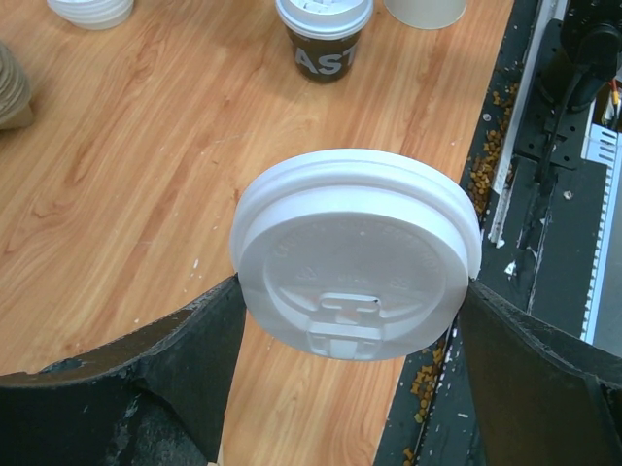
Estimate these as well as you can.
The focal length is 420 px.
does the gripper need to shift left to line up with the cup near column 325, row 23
Yes
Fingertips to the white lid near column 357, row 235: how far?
3.5cm
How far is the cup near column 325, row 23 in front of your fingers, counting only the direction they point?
29.8cm
